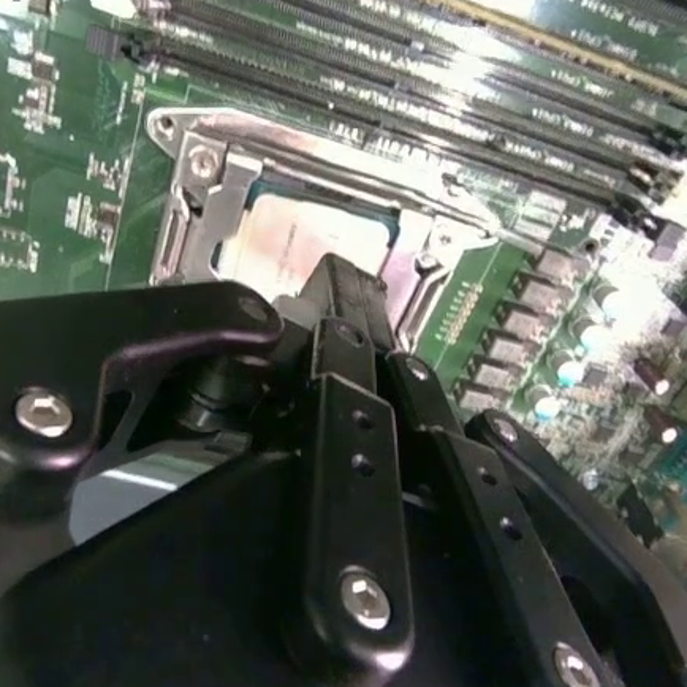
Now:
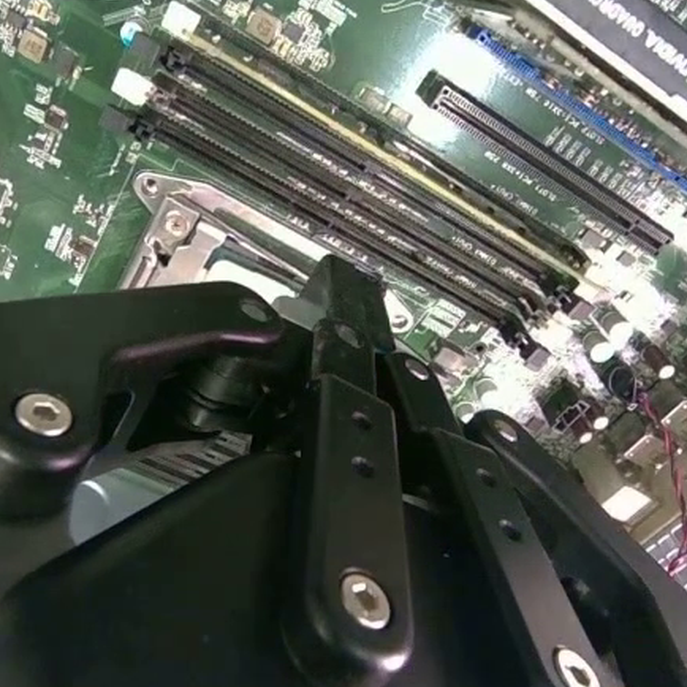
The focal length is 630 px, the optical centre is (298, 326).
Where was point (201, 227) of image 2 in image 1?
[232, 159]
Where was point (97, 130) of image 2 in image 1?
[93, 72]
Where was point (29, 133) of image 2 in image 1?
[19, 94]
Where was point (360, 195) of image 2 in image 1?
[410, 81]
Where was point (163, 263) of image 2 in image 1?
[197, 214]
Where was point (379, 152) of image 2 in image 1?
[425, 20]
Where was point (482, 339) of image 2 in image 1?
[591, 234]
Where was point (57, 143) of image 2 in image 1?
[52, 98]
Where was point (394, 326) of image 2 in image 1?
[482, 239]
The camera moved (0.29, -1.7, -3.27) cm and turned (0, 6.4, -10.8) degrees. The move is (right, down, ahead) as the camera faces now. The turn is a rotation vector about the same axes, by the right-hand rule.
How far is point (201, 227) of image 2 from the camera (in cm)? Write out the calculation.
Match in image 1: (232, 159)
Lens distortion: small
Corrected for the turn = (232, 159) rotated by (0, -6.4, 10.8) degrees = (193, 140)
Shift in y = 140 − 227 = -87 px
Pixels from centre = 140 − 326 = -186 px
Depth = (focal length × move down − pixels from centre × move ahead) / shift = (630 × (-1.7) − (-186) × (-3.27)) / (-87) = (-1071 − 608.22) / (-87) = -1679.22 / (-87) = 19.3 cm
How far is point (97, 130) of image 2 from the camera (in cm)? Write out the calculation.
Match in image 1: (93, 72)
Lens distortion: small
Corrected for the turn = (93, 72) rotated by (0, -6.4, 10.8) degrees = (67, 20)
Shift in y = 20 − 130 = -110 px
Pixels from centre = 20 − 326 = -306 px
Depth = (focal length × move down − pixels from centre × move ahead) / shift = (630 × (-1.7) − (-306) × (-3.27)) / (-110) = (-1071 − 1000.62) / (-110) = -2071.62 / (-110) = 18.8 cm
